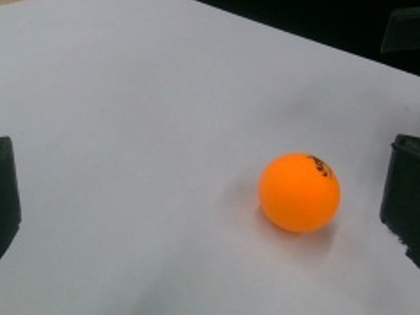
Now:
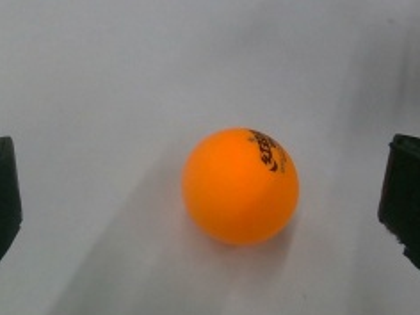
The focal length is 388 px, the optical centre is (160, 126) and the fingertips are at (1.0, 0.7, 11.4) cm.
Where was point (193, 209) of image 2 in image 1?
[265, 203]
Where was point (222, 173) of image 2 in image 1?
[290, 175]
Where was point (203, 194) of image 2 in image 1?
[276, 190]
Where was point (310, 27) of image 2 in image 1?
[343, 107]
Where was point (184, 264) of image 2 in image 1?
[255, 246]
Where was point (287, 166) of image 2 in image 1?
[333, 176]
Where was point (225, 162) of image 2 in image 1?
[290, 170]
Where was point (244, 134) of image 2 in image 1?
[304, 155]
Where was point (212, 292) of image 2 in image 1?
[274, 268]
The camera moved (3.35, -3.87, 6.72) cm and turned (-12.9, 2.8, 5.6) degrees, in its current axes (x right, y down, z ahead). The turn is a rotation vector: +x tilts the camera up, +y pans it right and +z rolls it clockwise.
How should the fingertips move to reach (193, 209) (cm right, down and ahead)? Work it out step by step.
Same point in image 1: (265, 203)
Lens distortion: small
With the camera's turn undone = (265, 203) rotated by (12.9, -2.8, -5.6) degrees = (246, 105)
Parallax in y = 105 - 209 = -104 px
Pixels from centre = 105 - 126 = -21 px
Depth = (focal length × move down - pixels from centre × move ahead) / parallax = (388 × (-3.87) - (-21) × 6.72) / (-104) = (-1501.56 - (-141.12)) / (-104) = -1360.44 / (-104) = 13.1 cm
Right of the camera = (x - centre x) × depth / focal length = (193 - 160) × 13.1 / 388 = 1.1 cm
Down from the camera = (y - centre y) × depth / focal length = (209 - 126) × 13.1 / 388 = 2.8 cm
Offset = (right, down, depth) - fingertips = (1.1, 2.8, 13.1) - (1.0, 0.7, 11.4) = (0.1, 2.1, 1.7) cm
Would closing now pinch that exact spot? no
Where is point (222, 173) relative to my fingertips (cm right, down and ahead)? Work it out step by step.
Same point in image 1: (290, 175)
Lens distortion: small
With the camera's turn undone = (290, 175) rotated by (12.9, -2.8, -5.6) degrees = (269, 75)
Parallax in y = 75 - 173 = -98 px
Pixels from centre = 75 - 126 = -51 px
Depth = (focal length × move down - pixels from centre × move ahead) / parallax = (388 × (-3.87) - (-51) × 6.72) / (-98) = (-1501.56 - (-342.72)) / (-98) = -1158.84 / (-98) = 11.8 cm
Right of the camera = (x - centre x) × depth / focal length = (222 - 160) × 11.8 / 388 = 1.9 cm
Down from the camera = (y - centre y) × depth / focal length = (173 - 126) × 11.8 / 388 = 1.4 cm
Offset = (right, down, depth) - fingertips = (1.9, 1.4, 11.8) - (1.0, 0.7, 11.4) = (0.9, 0.7, 0.4) cm
Would closing now pinch that exact spot? yes
